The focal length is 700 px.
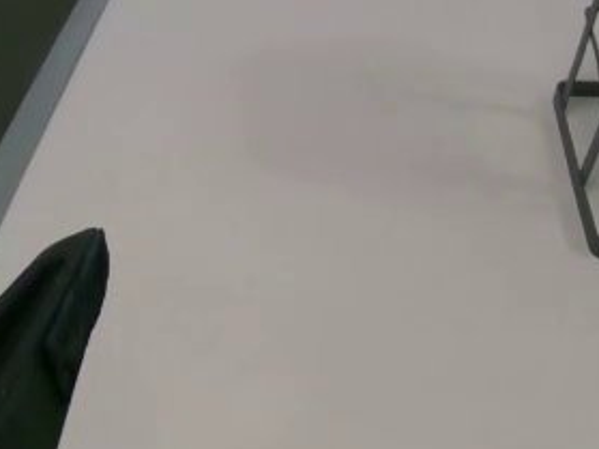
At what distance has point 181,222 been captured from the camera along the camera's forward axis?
0.367 meters

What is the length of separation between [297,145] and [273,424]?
0.608 feet

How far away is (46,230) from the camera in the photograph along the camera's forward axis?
14.39 inches

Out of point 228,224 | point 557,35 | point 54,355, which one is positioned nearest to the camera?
point 54,355

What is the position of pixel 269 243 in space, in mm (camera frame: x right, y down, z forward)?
(-15, 11, 353)

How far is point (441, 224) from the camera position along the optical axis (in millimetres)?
360

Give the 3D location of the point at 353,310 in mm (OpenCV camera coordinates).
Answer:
(24, 40, 319)

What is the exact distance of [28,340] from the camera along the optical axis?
0.096 metres

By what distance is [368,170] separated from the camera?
0.393m

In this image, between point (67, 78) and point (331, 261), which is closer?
point (331, 261)

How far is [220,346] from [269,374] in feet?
0.088

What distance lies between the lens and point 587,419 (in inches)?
10.74

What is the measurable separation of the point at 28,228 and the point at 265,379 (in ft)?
0.520

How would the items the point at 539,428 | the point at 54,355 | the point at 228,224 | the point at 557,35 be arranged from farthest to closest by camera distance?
the point at 557,35, the point at 228,224, the point at 539,428, the point at 54,355

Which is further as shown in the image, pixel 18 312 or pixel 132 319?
pixel 132 319

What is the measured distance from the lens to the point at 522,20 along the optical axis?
51.8cm

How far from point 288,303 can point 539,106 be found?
22.1 cm

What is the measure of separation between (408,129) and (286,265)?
0.428ft

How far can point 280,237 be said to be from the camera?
35.5 centimetres

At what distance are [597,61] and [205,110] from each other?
0.845ft

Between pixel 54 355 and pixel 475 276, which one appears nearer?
pixel 54 355

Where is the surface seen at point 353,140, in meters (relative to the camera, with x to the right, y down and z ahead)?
(0.031, -0.047, 0.413)

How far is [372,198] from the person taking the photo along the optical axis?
376mm
